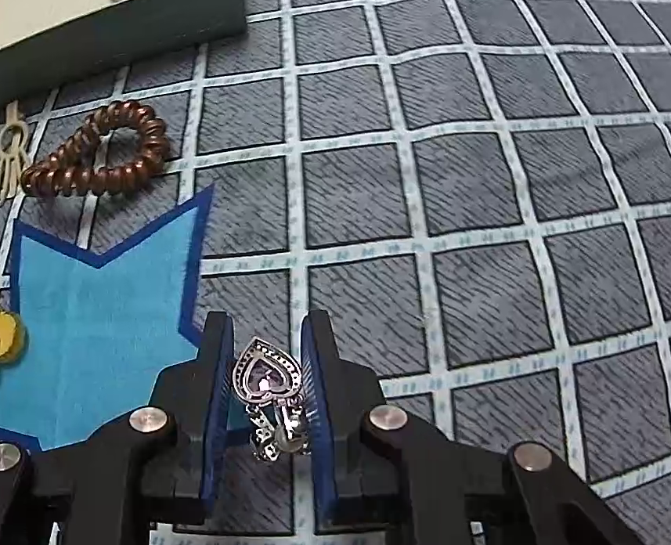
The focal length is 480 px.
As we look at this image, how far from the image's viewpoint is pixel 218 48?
0.20 metres

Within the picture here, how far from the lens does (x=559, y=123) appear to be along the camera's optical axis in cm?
16.8

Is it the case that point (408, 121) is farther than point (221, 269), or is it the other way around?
point (408, 121)

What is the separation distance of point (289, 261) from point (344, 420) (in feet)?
0.25

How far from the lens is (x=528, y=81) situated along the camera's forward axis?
178 mm

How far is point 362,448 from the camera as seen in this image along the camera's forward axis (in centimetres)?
8.0

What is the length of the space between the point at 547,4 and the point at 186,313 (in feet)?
0.72

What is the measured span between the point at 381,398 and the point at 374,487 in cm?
2.1

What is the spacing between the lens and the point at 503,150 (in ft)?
0.54

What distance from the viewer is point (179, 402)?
0.284 feet

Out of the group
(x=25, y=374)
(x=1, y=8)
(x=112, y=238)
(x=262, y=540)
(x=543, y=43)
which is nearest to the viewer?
(x=262, y=540)

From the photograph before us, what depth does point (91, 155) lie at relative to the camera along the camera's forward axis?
0.17 m

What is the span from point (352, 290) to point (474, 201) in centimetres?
5.1

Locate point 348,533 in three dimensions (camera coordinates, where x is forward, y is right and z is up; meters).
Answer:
(0.118, 0.006, -0.071)

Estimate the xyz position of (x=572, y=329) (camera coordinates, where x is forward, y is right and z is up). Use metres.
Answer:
(0.137, 0.074, -0.019)

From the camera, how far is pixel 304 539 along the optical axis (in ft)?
0.39

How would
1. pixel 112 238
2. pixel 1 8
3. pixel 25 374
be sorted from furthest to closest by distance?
pixel 1 8 → pixel 112 238 → pixel 25 374

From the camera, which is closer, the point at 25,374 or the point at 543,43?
the point at 25,374

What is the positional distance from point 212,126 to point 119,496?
14.8cm

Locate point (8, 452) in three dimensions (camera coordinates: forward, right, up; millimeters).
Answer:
(63, -52, -32)

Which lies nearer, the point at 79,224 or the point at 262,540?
the point at 262,540

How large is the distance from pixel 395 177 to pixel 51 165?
13.2cm

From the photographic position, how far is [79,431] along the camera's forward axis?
131 mm
